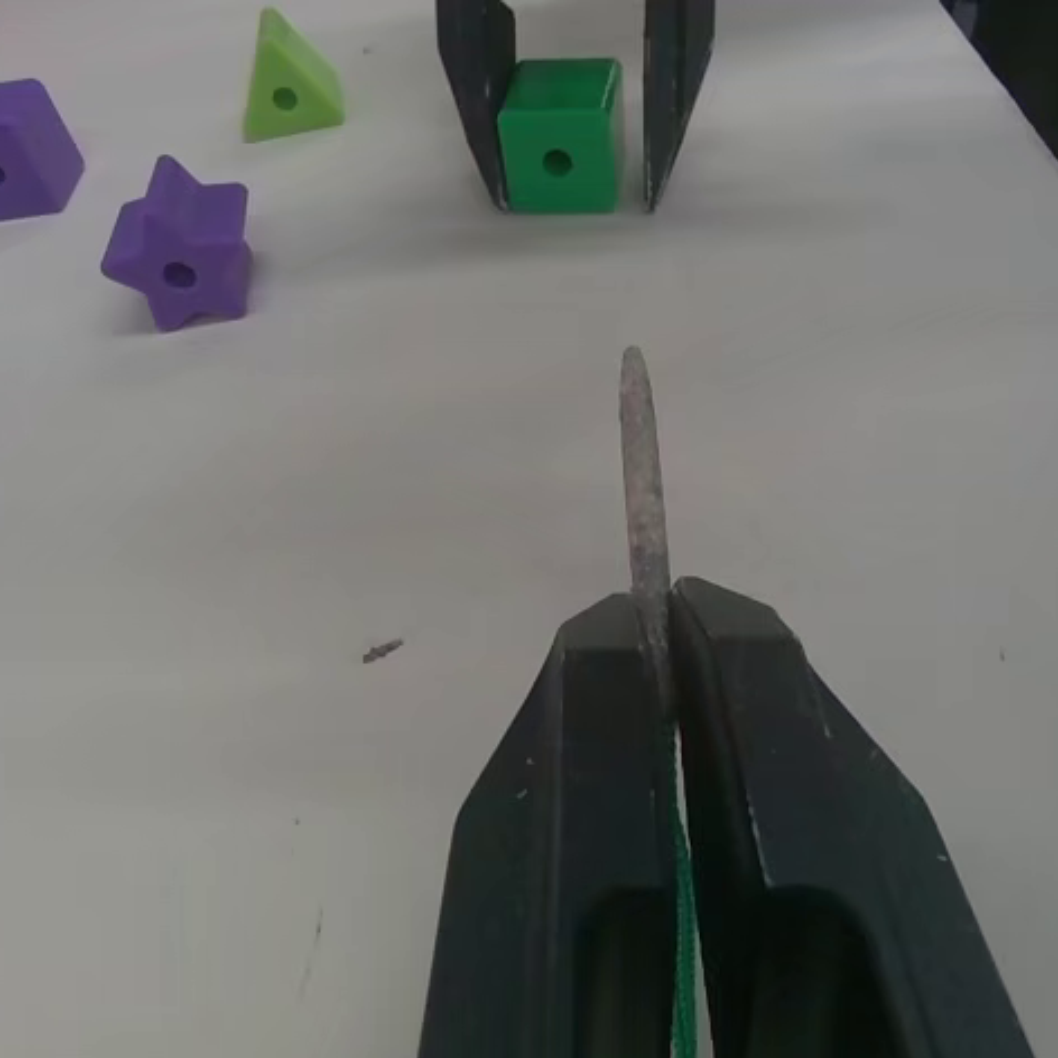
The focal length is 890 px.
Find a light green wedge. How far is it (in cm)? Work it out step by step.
Location: (290, 79)
Edge pixels: (252, 75), (337, 75)
Apparent size = 337 - 252 = 85 px
Real size ~ 2.8 cm
Depth = focal length * real size / apparent size = 890 * 2.8 / 85 = 29.3 cm
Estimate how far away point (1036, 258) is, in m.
0.21
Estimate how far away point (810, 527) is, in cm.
16.1
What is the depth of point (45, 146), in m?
0.26
